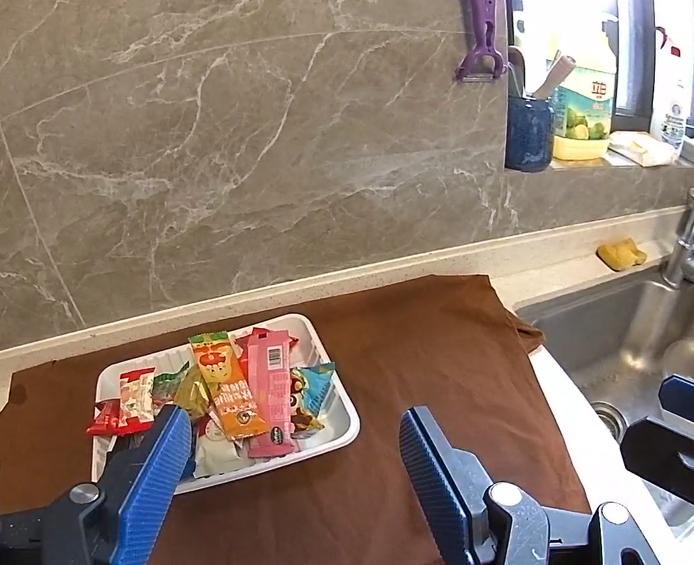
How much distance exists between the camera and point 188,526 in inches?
11.74

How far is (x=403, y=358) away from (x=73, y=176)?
1.413 ft

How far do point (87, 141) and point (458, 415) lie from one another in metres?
0.487

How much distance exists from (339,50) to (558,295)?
0.477 metres

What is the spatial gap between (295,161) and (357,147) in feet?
0.238

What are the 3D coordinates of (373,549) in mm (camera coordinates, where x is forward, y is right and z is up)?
(287, 30, -224)

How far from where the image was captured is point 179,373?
0.411 meters

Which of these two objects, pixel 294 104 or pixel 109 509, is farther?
pixel 294 104

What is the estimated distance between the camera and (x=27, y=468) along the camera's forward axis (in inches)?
12.27

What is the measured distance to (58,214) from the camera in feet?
1.191

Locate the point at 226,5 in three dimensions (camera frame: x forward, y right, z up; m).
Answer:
(0.313, -0.107, 0.275)

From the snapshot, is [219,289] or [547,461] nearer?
[547,461]

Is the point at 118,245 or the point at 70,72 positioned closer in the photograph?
the point at 70,72

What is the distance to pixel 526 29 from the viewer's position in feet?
1.679

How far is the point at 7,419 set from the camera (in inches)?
13.99

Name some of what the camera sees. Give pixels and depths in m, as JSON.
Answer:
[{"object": "brown cloth", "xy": [306, 544], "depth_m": 0.292}, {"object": "marble wall", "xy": [175, 107], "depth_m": 0.354}, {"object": "snack wrappers", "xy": [234, 395], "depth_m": 0.358}]

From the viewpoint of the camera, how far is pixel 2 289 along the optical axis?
0.375m

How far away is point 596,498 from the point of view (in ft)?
0.988
